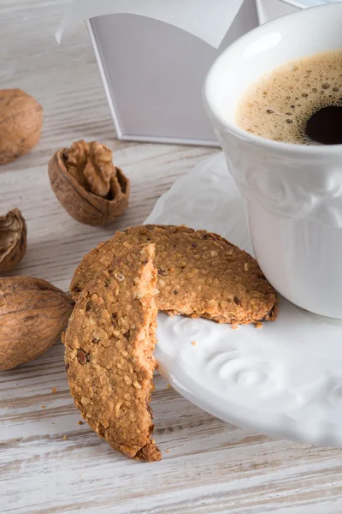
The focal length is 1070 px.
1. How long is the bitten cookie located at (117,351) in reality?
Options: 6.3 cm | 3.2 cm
6.3 cm
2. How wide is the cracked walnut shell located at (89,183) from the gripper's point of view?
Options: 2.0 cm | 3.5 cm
3.5 cm
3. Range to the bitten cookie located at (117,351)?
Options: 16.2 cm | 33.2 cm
33.2 cm
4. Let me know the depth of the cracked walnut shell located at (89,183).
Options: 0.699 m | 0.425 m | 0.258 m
0.425 m
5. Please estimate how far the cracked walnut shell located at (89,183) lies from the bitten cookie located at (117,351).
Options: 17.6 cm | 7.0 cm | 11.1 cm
11.1 cm
